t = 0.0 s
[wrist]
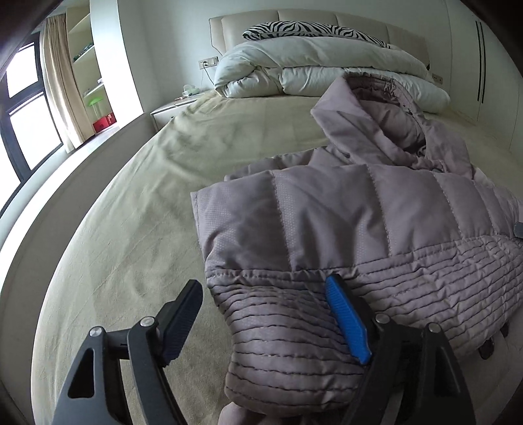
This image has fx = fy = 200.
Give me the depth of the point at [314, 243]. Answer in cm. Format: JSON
{"answer_cm": 13.1}
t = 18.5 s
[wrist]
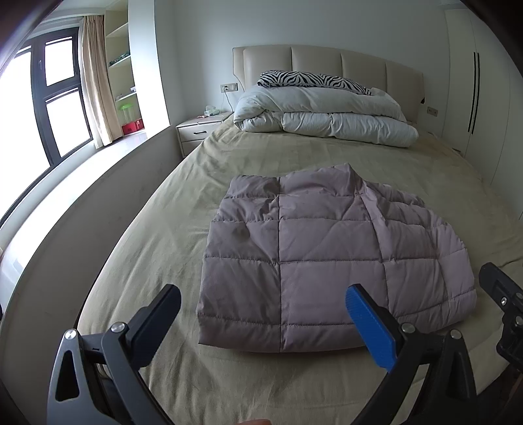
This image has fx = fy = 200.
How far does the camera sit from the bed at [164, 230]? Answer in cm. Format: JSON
{"answer_cm": 42.3}
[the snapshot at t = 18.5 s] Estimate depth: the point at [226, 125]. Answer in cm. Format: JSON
{"answer_cm": 108.6}
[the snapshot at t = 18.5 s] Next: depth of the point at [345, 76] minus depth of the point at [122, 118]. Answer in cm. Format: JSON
{"answer_cm": -23.9}
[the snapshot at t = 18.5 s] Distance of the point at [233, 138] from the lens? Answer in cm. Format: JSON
{"answer_cm": 88.7}
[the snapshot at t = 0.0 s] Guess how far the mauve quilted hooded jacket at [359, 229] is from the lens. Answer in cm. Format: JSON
{"answer_cm": 13.0}
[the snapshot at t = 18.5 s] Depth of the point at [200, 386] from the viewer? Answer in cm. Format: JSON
{"answer_cm": 19.3}
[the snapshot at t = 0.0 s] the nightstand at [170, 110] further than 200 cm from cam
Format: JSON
{"answer": false}
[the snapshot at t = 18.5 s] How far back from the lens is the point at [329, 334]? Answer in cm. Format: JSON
{"answer_cm": 20.1}
